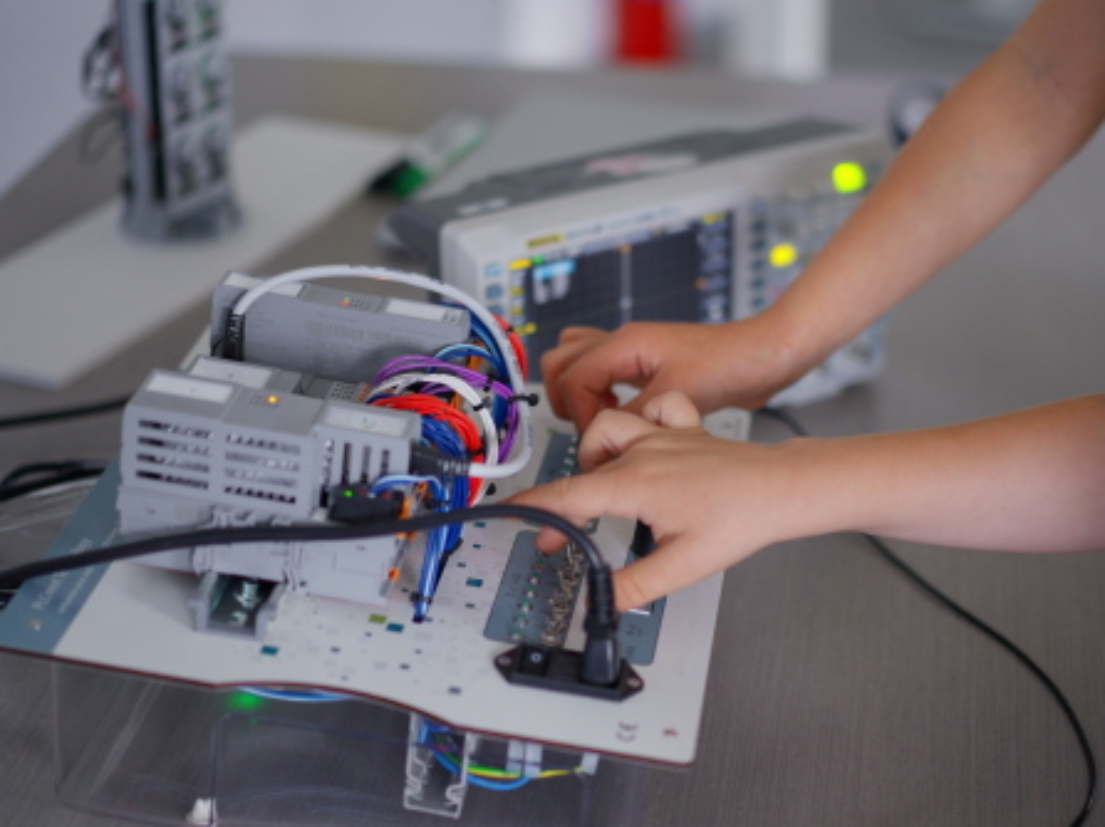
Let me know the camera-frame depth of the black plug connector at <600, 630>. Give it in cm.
Seen from the camera, the black plug connector at <600, 630> lies at a depth of 90.1 cm.

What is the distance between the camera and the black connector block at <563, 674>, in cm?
The depth of the black connector block at <563, 674> is 90.5 cm.

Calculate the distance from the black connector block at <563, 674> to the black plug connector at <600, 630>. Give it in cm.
The estimated distance from the black plug connector at <600, 630> to the black connector block at <563, 674> is 2.4 cm.

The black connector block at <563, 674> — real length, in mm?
Physically, the black connector block at <563, 674> is about 60 mm in length.

